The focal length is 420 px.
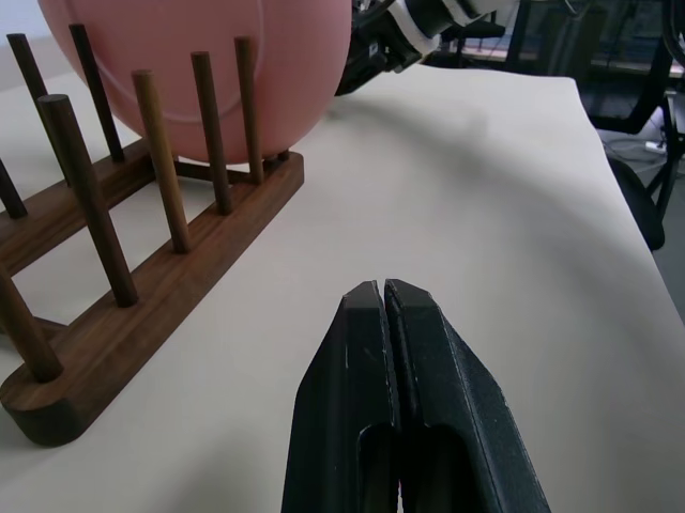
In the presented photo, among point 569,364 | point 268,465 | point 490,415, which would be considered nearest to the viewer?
point 490,415

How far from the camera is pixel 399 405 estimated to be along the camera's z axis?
0.209 ft

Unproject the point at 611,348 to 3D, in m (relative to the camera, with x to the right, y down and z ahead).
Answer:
(0.117, 0.039, 0.180)

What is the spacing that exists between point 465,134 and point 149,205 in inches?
10.64

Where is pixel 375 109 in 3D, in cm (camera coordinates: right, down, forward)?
(3.6, -15.0, 42.5)

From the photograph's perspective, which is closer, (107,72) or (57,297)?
(57,297)

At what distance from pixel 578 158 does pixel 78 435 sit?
0.380 metres

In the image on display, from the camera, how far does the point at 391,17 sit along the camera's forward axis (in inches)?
13.90

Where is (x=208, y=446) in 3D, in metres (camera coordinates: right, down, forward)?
(-0.043, 0.062, 0.138)

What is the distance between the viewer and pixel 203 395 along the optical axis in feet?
0.505

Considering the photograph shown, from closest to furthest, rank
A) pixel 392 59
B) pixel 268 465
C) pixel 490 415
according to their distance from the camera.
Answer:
pixel 490 415 → pixel 268 465 → pixel 392 59

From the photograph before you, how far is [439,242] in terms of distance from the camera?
0.240m

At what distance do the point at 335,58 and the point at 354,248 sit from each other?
101 mm

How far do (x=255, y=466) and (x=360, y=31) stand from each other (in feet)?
1.168

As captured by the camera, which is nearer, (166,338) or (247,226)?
(166,338)

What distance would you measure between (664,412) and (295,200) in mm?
214

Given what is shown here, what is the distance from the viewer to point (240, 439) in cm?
14.0

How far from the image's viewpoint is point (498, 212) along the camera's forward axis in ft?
0.888

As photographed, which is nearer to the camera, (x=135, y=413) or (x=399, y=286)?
(x=399, y=286)

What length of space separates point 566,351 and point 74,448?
188 mm

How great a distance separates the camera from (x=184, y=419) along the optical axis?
146 mm

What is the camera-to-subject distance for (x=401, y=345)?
0.238 ft

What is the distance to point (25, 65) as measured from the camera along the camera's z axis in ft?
0.701
